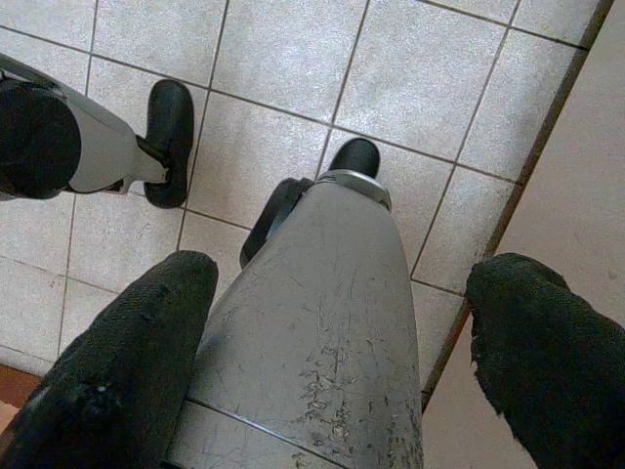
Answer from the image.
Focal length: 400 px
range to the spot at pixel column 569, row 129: 50.3 centimetres
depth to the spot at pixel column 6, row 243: 70.6 centimetres
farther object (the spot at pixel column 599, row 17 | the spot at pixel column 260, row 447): The spot at pixel column 599, row 17
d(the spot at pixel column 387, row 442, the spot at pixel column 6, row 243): 83.9 centimetres
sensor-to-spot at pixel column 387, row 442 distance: 9.4 centimetres
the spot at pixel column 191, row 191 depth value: 63.0 centimetres
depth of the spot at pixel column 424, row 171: 57.3 centimetres
